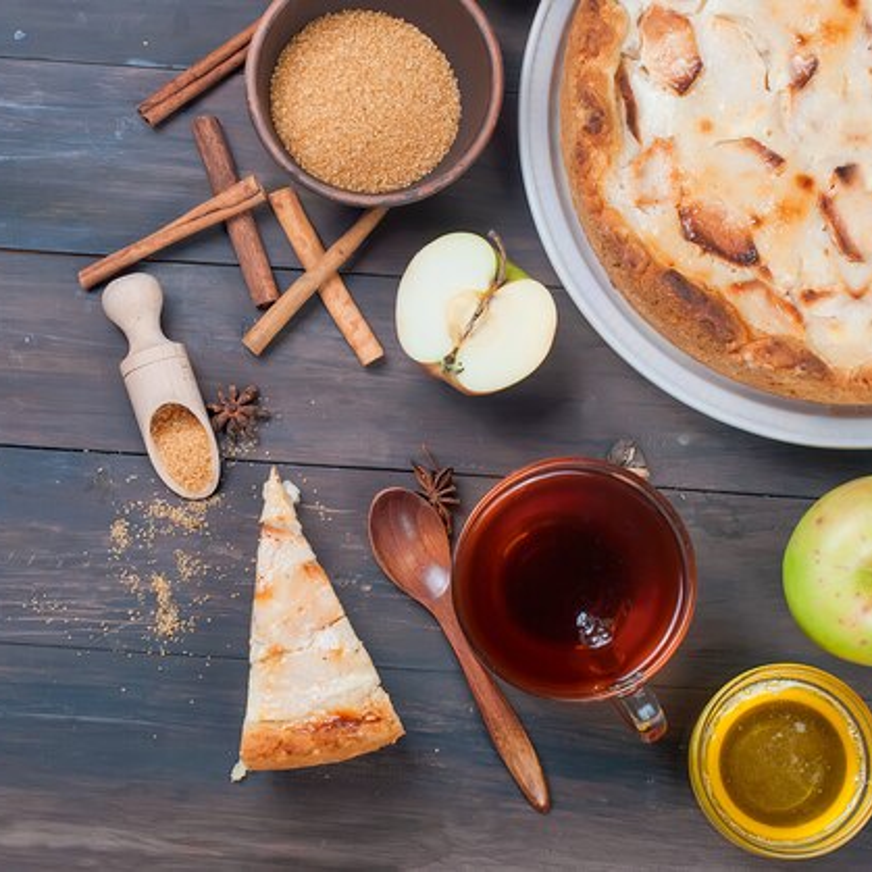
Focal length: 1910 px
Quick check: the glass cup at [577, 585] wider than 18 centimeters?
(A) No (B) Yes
(A)
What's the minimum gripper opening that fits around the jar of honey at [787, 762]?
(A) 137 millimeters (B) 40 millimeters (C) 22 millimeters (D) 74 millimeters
(D)
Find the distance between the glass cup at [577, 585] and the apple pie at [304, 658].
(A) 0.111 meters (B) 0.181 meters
(A)
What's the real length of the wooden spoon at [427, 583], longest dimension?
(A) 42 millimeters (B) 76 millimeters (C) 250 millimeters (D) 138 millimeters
(D)
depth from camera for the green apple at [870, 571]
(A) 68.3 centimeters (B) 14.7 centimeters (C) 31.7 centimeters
(A)
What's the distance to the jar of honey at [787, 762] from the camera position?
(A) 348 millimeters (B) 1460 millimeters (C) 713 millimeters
(C)
